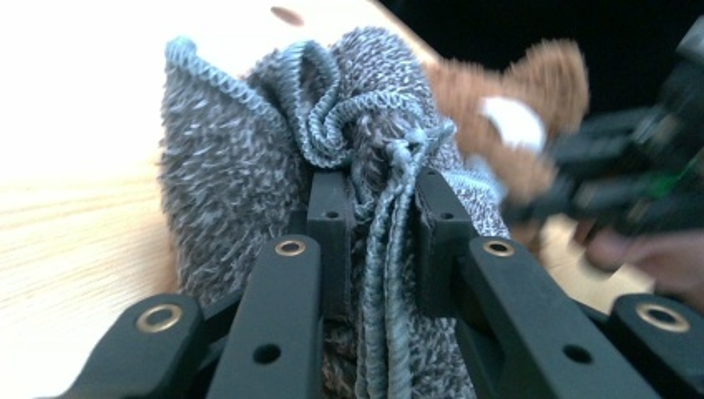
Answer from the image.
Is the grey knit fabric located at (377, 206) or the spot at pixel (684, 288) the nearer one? When the grey knit fabric located at (377, 206) and the spot at pixel (684, 288) are compared by distance to the camera, the closer is the grey knit fabric located at (377, 206).
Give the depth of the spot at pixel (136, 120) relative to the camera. The camera is separated from the spot at pixel (136, 120) by 24.1 cm.
